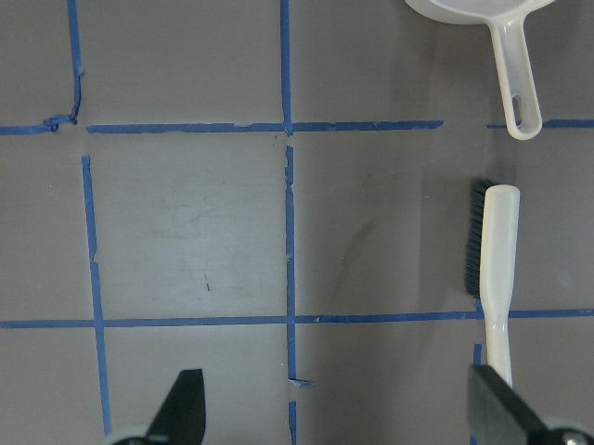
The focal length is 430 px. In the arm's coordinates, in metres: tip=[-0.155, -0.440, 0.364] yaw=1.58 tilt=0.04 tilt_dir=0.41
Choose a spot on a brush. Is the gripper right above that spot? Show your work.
Brush: at (494, 201)
Going straight down, the gripper lands at: (304, 226)
Offset right in the picture: about 0.217 m
Offset up in the picture: about 0.031 m
Picture right, in the arm's axes = (cos(yaw), sin(yaw)) = (cos(1.58), sin(1.58)) = (-0.009, 1.000)
Picture up, in the arm's axes = (-sin(yaw), cos(yaw)) = (-1.000, -0.009)
Move = offset right * picture right + offset up * picture up = 0.217 * (-0.009, 1.000) + 0.031 * (-1.000, -0.009) = (-0.033, 0.217) m
New position = tip + move = (-0.155, -0.440) + (-0.033, 0.217) = (-0.188, -0.223) m
Distance to move = sqrt((-0.033)^2 + 0.217^2) = 0.219 m
Lined up (within 0.02 m)? 0.219 >= 0.02, so no
